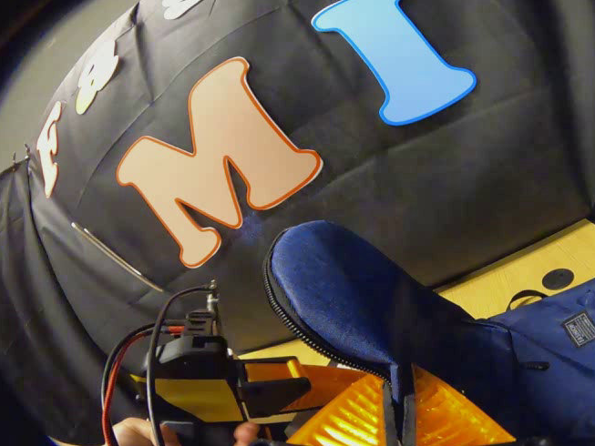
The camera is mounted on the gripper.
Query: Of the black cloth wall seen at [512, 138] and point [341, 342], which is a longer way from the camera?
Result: The black cloth wall seen at [512, 138].
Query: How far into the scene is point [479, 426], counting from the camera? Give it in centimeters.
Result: 6.1 centimeters.
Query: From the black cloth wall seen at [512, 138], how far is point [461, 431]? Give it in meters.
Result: 0.484 meters.
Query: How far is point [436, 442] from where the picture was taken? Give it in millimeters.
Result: 60 millimeters.
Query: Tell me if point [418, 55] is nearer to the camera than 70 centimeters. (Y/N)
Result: Y.
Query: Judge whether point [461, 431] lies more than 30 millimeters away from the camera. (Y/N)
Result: Y.
